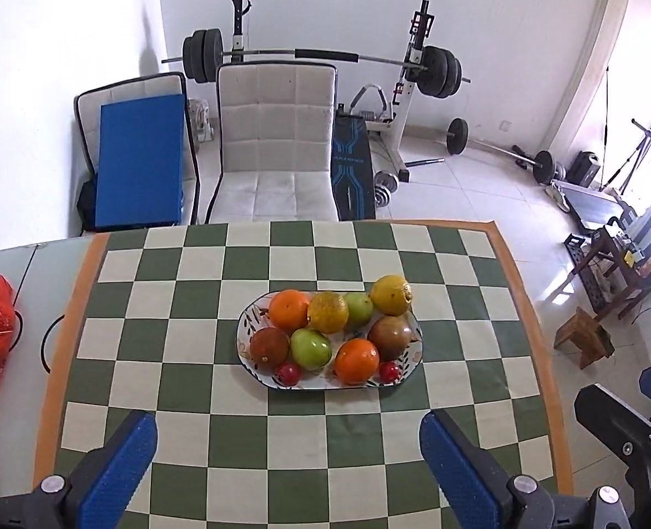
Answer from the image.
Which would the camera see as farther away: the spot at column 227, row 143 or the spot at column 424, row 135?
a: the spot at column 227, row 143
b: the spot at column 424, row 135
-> b
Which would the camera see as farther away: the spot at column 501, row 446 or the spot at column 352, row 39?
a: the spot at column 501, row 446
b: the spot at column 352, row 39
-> b
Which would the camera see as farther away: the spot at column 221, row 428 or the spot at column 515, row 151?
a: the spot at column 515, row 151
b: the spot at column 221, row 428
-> a
